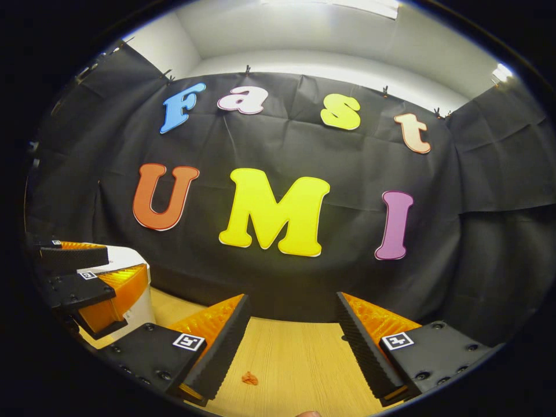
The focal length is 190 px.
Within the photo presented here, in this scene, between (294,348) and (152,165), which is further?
(152,165)

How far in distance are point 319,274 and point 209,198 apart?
56.5 centimetres

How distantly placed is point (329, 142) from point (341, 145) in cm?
6.2

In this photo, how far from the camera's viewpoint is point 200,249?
69.2 cm

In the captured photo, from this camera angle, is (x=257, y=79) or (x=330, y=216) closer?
(x=330, y=216)

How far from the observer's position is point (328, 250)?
2.278 feet

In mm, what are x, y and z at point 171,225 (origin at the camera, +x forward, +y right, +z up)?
(697, -462, -78)

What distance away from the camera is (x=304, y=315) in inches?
27.29

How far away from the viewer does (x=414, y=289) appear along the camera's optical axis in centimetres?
64.5

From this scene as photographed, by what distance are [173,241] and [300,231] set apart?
21.48 inches

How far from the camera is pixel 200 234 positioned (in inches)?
27.42

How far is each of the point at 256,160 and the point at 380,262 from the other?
0.734m

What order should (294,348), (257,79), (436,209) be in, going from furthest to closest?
(257,79)
(436,209)
(294,348)

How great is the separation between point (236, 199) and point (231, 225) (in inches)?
4.61

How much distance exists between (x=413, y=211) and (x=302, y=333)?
31.29 inches

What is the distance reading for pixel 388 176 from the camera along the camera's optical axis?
719mm

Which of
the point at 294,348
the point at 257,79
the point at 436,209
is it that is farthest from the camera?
the point at 257,79

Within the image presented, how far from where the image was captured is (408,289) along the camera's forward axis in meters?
0.652

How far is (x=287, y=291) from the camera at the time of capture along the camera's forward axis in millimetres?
690

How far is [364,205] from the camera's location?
70.8 cm

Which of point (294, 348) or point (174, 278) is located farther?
point (174, 278)

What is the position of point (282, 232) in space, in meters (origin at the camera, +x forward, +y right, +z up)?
(0.710, 0.019, -0.106)

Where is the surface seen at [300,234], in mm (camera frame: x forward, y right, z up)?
(702, 86, -116)
